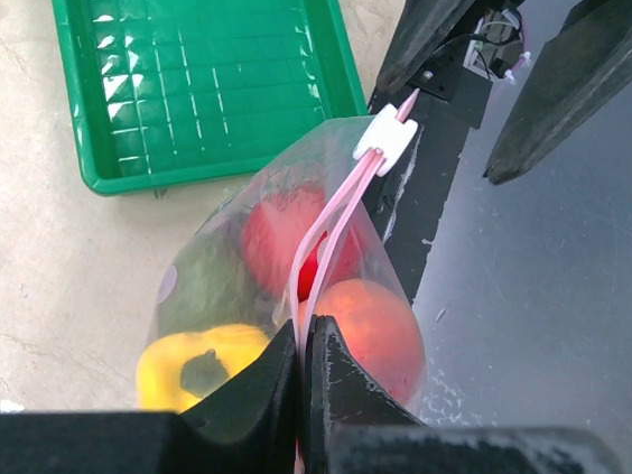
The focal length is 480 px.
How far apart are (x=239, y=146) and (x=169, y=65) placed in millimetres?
103

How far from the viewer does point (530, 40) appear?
1.864 ft

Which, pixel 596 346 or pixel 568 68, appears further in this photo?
pixel 596 346

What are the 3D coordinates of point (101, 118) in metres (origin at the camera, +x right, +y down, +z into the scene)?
(-0.192, -0.106, 0.440)

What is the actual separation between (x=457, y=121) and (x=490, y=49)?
0.102 metres

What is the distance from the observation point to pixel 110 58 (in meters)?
0.462

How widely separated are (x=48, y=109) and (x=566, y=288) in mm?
548

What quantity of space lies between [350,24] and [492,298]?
1.093 ft

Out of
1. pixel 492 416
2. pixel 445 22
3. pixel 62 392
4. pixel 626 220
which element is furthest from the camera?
pixel 626 220

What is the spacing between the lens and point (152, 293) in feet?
1.413

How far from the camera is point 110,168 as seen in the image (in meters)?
0.421

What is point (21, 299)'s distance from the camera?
40.8cm

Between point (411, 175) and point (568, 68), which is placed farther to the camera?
point (411, 175)

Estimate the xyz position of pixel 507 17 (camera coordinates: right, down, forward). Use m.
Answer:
(0.223, -0.256, 0.552)

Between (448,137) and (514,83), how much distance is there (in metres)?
0.117

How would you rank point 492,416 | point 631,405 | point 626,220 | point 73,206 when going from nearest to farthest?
point 73,206 → point 492,416 → point 631,405 → point 626,220

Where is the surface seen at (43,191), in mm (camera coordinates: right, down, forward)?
(-237, -40, 428)

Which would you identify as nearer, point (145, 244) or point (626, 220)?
point (145, 244)

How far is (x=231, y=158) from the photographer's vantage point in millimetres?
467

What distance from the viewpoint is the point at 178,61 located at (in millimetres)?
475

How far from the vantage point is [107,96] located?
454mm

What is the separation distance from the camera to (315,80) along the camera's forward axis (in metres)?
0.501

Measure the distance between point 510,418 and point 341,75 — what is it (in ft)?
1.240
